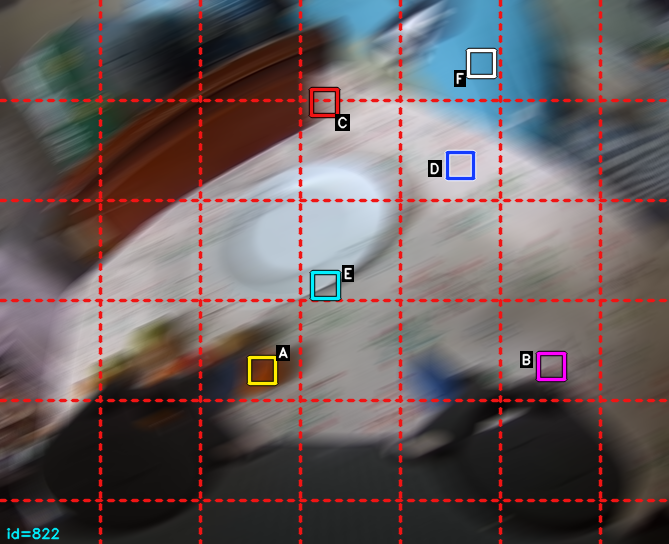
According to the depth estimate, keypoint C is 380 millimetres from the camera.
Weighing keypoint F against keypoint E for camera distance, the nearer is keypoint F.
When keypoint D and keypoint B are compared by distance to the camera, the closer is keypoint B.
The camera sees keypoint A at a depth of 210 millimetres.
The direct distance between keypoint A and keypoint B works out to 198 millimetres.
